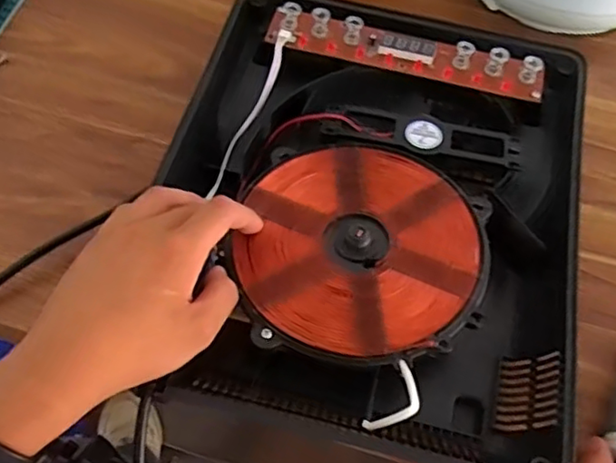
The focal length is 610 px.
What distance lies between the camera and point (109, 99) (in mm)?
506

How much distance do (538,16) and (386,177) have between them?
270 mm

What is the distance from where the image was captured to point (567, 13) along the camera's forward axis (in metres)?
0.56

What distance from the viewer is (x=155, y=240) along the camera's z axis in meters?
0.32

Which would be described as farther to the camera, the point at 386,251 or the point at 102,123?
the point at 102,123

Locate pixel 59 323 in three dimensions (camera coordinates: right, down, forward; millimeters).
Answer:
(-121, 46, 295)

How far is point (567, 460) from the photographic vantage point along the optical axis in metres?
0.31

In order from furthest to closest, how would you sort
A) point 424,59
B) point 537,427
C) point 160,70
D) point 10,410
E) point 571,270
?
point 160,70, point 424,59, point 571,270, point 537,427, point 10,410

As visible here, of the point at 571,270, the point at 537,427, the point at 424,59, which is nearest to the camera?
the point at 537,427

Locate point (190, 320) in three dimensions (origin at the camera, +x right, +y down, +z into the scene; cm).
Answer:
(-6.1, 4.6, 31.2)

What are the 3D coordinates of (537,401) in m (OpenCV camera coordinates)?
(0.133, 0.100, 0.349)

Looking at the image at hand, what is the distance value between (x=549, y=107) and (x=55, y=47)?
0.41 meters

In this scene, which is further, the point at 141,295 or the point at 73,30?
the point at 73,30

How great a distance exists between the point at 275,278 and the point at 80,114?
236 mm

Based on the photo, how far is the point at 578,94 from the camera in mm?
470

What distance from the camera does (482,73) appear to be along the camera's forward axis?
0.47 meters

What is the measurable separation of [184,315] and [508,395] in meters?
0.20

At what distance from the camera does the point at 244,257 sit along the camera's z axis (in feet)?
1.22

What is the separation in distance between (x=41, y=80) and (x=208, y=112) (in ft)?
0.55

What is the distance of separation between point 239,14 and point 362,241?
0.23 meters

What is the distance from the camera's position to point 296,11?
487 mm

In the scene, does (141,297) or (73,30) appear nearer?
(141,297)

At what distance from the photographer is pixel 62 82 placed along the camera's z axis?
0.52 m
